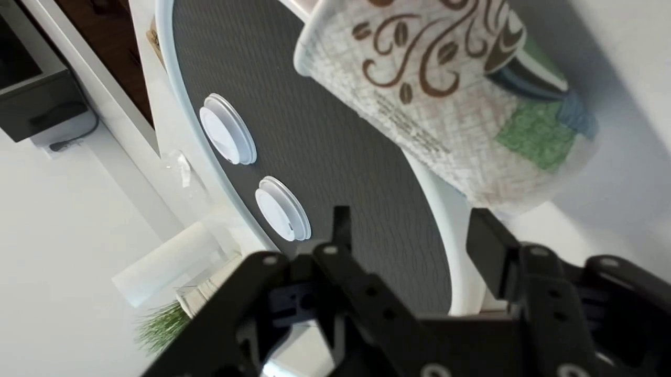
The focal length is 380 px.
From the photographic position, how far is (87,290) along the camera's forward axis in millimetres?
1573

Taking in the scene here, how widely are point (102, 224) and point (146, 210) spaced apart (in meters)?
0.181

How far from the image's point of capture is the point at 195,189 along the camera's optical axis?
95.8 centimetres

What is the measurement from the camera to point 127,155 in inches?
66.49

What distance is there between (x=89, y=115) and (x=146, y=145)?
668mm

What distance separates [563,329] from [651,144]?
126 millimetres

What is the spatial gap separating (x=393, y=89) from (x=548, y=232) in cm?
14.6

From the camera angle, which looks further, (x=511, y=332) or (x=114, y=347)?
(x=114, y=347)

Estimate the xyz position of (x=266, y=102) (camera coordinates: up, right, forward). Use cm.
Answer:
(8.1, -6.7, 35.6)

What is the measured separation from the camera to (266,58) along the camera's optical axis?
12.27 inches

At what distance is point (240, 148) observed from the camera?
43.5cm

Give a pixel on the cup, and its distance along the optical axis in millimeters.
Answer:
(430, 99), 146 millimeters

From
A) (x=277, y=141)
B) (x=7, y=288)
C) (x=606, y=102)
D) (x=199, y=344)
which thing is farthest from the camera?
(x=7, y=288)

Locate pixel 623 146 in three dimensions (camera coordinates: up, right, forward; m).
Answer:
(0.019, 0.127, 0.171)

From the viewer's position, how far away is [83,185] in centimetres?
163.7

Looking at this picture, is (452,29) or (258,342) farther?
(452,29)

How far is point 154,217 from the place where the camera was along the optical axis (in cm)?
166.8

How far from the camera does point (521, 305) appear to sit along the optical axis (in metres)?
0.097
